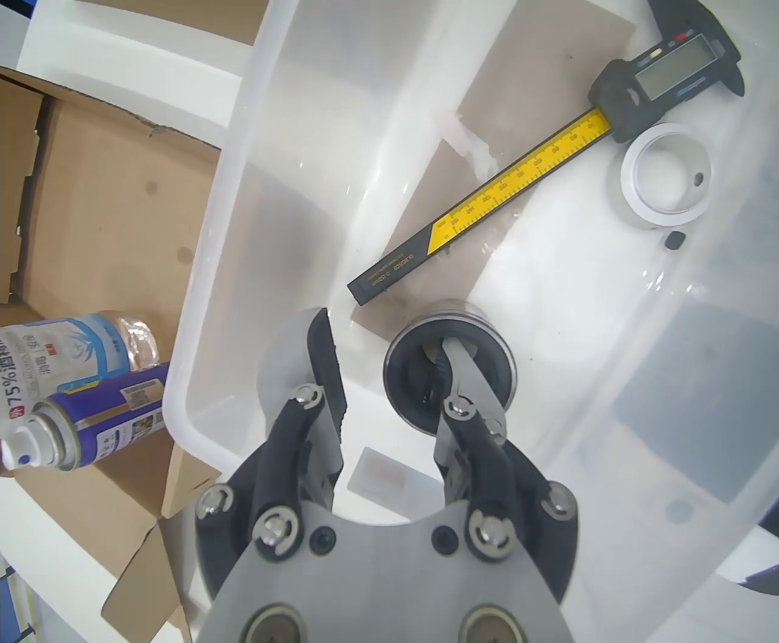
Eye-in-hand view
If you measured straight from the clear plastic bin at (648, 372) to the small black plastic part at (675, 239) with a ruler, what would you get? 2.8 inches.
